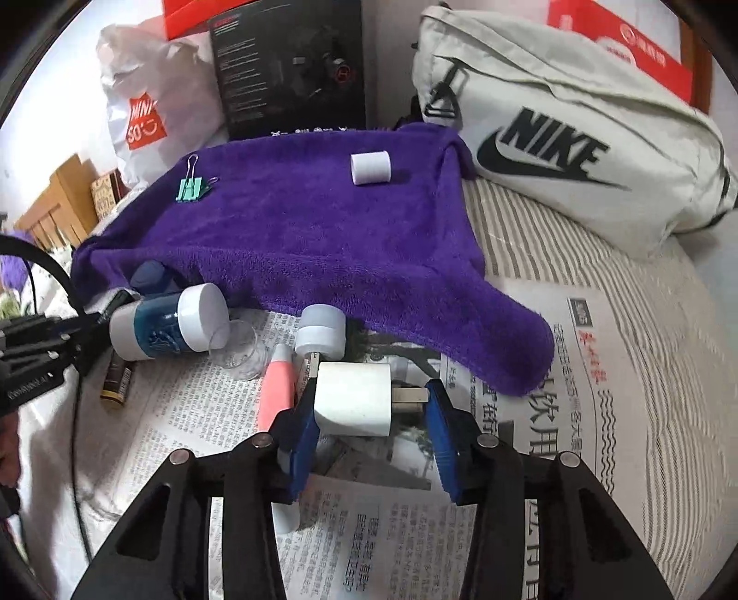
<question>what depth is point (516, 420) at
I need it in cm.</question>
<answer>Depth: 11.3 cm.</answer>
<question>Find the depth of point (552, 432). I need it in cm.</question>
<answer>Around 10.6 cm.</answer>
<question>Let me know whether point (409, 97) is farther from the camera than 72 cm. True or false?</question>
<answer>False.</answer>
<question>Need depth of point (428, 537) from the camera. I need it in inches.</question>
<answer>About 3.3 in from the camera.</answer>
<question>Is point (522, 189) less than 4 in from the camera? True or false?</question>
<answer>False.</answer>
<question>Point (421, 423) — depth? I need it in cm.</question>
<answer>It's roughly 11.8 cm from the lens.</answer>
